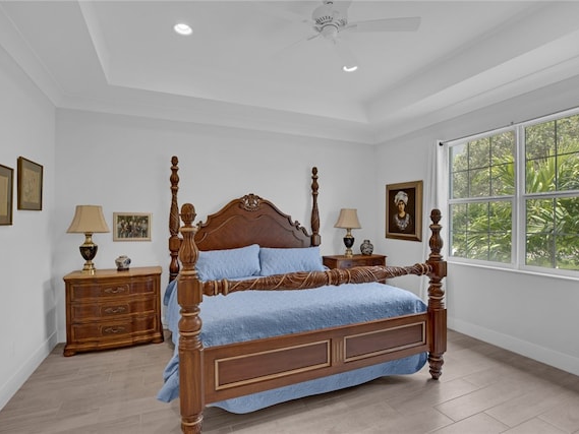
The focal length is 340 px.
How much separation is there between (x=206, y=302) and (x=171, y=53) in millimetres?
2419

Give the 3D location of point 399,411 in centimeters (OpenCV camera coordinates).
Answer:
(77, 137, 235)

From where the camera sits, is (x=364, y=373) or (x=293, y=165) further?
(x=293, y=165)

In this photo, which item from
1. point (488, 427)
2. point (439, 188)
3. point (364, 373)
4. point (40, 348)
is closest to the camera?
point (488, 427)

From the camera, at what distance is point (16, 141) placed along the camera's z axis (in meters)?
2.70

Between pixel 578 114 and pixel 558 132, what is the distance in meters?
0.21

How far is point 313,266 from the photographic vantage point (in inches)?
162

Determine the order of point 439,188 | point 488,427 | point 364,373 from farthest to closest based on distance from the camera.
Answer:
point 439,188, point 364,373, point 488,427

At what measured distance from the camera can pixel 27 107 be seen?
2904 mm

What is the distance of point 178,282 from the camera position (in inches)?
76.2

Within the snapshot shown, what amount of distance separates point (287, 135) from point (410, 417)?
364 cm

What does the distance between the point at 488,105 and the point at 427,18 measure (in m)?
1.51

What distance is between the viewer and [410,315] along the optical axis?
2721 mm

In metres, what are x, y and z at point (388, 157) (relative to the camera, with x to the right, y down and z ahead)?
(1.52, -0.93, 5.16)

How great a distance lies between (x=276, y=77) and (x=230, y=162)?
1.21 m

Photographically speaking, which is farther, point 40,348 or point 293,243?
point 293,243

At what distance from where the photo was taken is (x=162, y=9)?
2.60m

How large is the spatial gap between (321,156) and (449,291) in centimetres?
253

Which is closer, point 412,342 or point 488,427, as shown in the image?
point 488,427

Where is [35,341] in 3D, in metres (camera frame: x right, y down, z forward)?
(-2.30, 1.12, 3.06)

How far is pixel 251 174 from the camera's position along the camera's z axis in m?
4.55

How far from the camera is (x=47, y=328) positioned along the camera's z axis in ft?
11.1

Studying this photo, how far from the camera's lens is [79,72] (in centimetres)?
310
